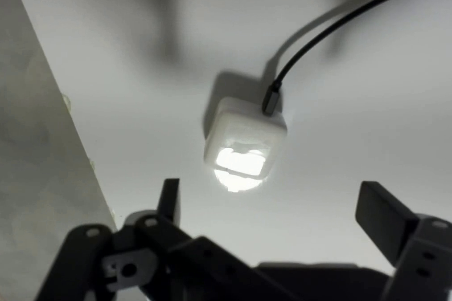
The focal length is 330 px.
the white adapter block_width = 0.044 meters
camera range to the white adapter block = 0.196 meters
